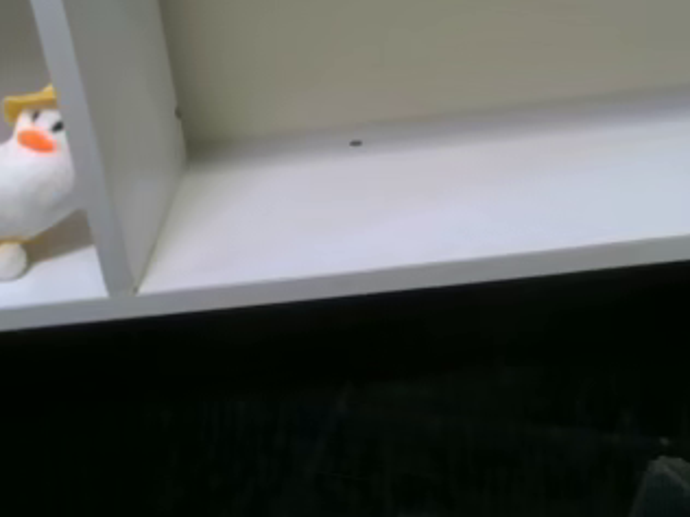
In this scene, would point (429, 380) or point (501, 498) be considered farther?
point (429, 380)

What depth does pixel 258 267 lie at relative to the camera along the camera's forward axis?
332 millimetres

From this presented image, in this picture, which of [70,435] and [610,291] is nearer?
[70,435]

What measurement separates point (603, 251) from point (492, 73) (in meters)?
0.190

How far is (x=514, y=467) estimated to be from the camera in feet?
1.064

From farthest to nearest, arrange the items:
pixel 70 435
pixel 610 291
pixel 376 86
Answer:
pixel 376 86 > pixel 610 291 > pixel 70 435

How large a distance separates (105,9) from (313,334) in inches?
8.30

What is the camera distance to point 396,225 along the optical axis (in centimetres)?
35.6

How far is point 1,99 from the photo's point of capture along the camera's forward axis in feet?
1.382

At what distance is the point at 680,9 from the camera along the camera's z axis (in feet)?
1.533

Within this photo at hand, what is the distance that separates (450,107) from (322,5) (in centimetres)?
11.1

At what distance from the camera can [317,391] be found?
1.243 feet

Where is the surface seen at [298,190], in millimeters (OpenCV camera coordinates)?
(-27, -38, 404)

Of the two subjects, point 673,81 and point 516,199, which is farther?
point 673,81

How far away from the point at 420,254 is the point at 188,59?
0.218 metres

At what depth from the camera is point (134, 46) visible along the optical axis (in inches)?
14.08

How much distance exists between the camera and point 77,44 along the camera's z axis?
0.276 metres

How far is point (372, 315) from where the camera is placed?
1.424ft

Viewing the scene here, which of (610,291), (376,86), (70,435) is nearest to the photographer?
(70,435)

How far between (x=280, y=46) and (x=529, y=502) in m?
0.302

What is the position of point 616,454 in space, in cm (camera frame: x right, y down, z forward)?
(11.9, 8.6, 32.5)

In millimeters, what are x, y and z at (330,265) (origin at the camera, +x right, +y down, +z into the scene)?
(-7, 3, 328)

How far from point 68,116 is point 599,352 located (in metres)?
0.285
